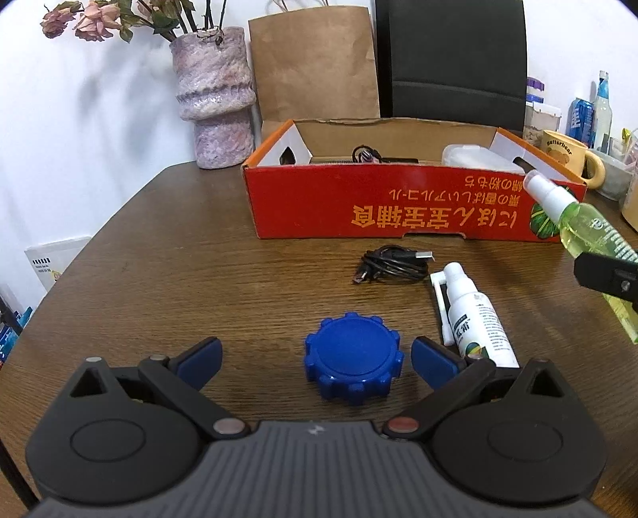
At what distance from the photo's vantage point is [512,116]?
0.386 m

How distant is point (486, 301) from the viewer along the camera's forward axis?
0.154 m

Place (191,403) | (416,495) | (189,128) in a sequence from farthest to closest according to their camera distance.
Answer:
1. (189,128)
2. (191,403)
3. (416,495)

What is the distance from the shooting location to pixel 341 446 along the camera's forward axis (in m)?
0.053

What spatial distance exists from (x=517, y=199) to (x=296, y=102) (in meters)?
0.377

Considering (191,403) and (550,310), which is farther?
(550,310)

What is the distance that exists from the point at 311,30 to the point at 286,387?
0.499 metres

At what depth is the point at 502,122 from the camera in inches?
15.60

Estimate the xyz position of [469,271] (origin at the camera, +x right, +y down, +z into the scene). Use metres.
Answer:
(0.121, 0.004, 0.216)

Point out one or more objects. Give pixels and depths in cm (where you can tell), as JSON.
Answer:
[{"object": "white spray bottle", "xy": [479, 318], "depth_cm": 14.4}, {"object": "brown wooden bench", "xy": [160, 258], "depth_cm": 26.3}, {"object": "coiled black cable", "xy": [392, 265]}, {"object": "blue ridged plastic lid", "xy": [353, 359], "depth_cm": 14.2}]

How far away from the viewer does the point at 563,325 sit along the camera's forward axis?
0.520 feet

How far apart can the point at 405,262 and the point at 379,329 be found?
2.77 inches

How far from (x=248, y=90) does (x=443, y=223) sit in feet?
1.234

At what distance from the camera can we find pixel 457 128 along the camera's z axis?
1.246ft

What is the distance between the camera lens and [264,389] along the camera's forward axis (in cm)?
15.2

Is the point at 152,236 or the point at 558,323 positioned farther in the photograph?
the point at 152,236

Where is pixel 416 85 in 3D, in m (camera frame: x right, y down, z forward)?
(0.153, -0.278, 0.378)

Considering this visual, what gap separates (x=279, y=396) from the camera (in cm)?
14.8
